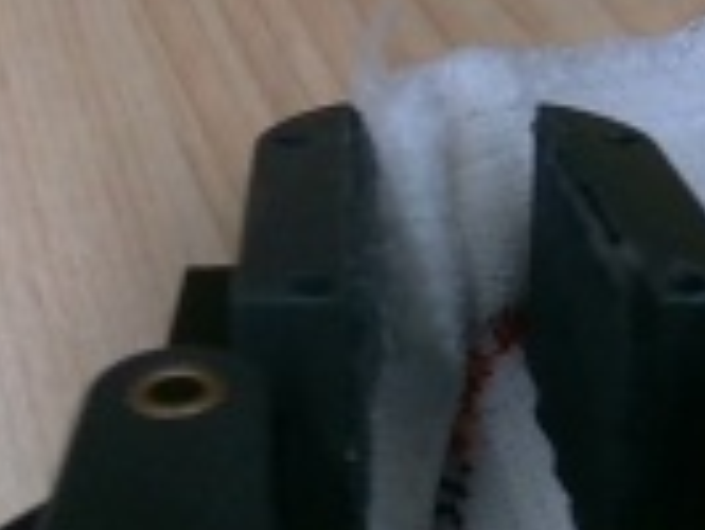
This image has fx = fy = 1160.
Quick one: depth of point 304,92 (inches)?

4.8 inches.

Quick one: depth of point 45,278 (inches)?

4.4 inches.

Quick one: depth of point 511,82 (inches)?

4.4 inches.

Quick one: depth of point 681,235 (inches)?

3.0 inches.

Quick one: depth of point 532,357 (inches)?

3.6 inches.

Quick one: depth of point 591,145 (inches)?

3.5 inches.

